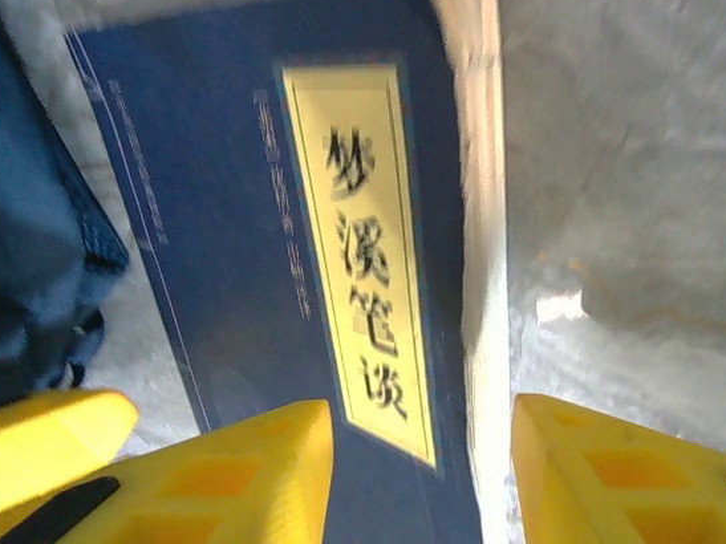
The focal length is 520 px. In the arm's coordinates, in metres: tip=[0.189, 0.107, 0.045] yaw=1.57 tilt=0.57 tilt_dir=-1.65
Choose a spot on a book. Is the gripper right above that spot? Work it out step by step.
Book: pixel (304, 142)
Going straight down, the gripper lands at: (484, 348)
Offset right in the image ≈ -0.047 m
Offset up in the image ≈ 0.041 m
Image right, in the arm's axes = (cos(yaw), sin(yaw)) = (cos(1.57), sin(1.57)) = (0.001, 1.000)
Image up, in the arm's axes = (-sin(yaw), cos(yaw)) = (-1.000, 0.001)
Move = offset right × image right + offset up × image up = -0.047 × (0.001, 1.000) + 0.041 × (-1.000, 0.001) = (-0.041, -0.047) m
Target = tip + move = (0.189, 0.107) + (-0.041, -0.047) = (0.148, 0.060) m
Length of the move = √((-0.041)² + (-0.047)²) = 0.062 m
Lined up (within 0.02 m)? 0.062 ≥ 0.02, so no
